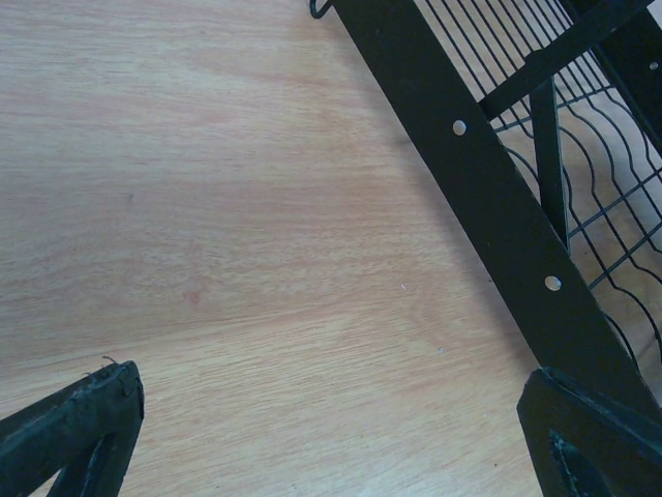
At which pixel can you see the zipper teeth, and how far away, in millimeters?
not in this picture
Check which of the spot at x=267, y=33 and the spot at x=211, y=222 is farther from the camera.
spot at x=267, y=33
